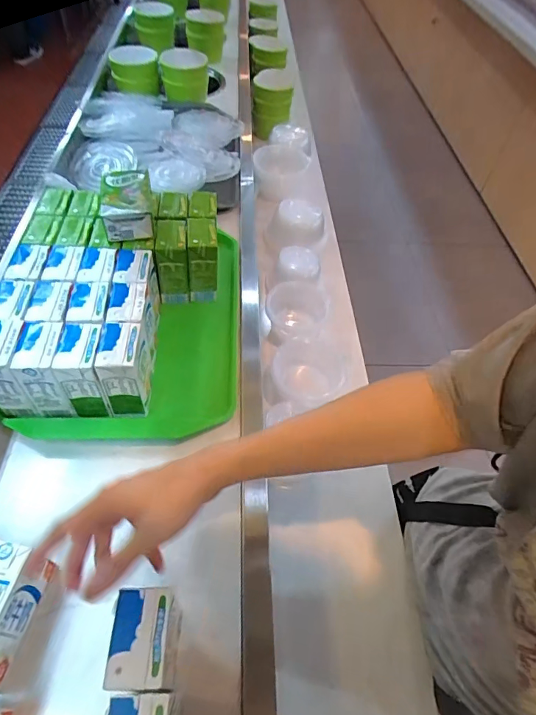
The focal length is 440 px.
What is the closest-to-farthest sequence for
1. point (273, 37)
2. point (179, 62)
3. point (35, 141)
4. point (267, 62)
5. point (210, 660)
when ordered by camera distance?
point (210, 660)
point (179, 62)
point (267, 62)
point (273, 37)
point (35, 141)

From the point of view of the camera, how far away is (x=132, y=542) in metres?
0.326

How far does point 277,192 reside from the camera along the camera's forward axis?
3.324 ft

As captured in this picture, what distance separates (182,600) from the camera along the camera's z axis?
1.390 feet

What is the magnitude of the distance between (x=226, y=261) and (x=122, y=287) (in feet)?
0.706

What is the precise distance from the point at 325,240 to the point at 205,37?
682 millimetres

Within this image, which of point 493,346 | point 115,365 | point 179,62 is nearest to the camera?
point 493,346

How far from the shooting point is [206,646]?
0.403m

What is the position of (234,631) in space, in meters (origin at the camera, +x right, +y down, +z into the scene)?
(-0.032, 0.263, 0.419)

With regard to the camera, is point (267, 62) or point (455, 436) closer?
point (455, 436)

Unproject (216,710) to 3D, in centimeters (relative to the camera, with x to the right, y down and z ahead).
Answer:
(-4.5, 30.9, 38.1)

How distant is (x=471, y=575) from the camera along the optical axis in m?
0.438

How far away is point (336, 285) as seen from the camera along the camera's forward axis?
923 millimetres

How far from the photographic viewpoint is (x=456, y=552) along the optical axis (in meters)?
0.470

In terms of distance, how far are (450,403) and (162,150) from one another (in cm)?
71.8

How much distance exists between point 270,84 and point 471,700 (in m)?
1.506

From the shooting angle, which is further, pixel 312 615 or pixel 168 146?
pixel 168 146

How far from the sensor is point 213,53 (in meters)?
1.175

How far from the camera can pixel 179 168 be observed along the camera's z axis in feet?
2.611

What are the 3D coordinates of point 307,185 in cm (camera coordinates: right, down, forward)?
(9.0, -39.3, 99.7)

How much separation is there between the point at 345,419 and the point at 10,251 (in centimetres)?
47.9

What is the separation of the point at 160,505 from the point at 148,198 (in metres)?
0.433

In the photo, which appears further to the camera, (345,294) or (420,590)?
(345,294)
